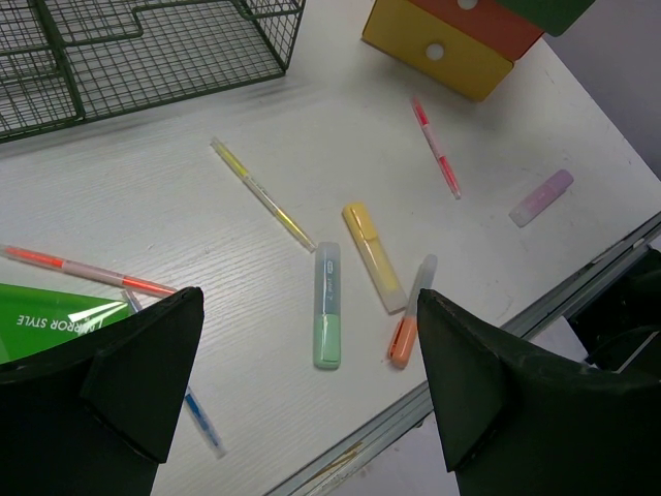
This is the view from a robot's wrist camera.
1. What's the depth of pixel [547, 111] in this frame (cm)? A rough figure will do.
About 59 cm.
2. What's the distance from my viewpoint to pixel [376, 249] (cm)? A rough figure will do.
About 41 cm.
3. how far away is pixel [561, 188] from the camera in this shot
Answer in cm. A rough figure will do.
About 52 cm.
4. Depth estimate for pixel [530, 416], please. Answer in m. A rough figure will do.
About 0.07 m.
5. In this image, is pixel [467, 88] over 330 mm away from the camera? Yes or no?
Yes.
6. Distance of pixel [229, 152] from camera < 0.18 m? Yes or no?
No.
